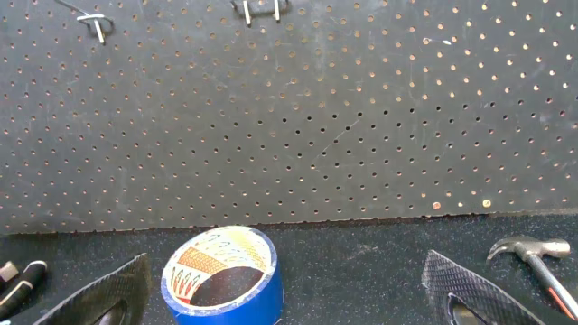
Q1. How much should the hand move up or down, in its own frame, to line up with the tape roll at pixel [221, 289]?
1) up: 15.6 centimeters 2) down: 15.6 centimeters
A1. 2

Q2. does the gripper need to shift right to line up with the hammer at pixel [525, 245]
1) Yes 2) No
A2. 1

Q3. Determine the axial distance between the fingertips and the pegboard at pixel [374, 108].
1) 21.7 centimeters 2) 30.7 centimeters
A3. 1

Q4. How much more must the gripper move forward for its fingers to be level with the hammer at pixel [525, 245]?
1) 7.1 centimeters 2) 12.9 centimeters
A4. 2

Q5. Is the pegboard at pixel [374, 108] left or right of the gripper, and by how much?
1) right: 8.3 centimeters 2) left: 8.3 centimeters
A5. 1

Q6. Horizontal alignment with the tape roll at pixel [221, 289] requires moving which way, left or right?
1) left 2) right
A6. 1

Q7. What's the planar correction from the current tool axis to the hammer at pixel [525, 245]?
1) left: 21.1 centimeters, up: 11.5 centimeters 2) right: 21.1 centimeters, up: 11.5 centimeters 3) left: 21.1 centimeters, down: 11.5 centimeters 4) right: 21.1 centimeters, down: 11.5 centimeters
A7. 4

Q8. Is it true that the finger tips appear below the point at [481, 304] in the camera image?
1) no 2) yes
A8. 1

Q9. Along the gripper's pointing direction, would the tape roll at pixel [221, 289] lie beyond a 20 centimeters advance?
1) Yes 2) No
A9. 2

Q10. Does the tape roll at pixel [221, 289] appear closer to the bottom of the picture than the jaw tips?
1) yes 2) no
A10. 1

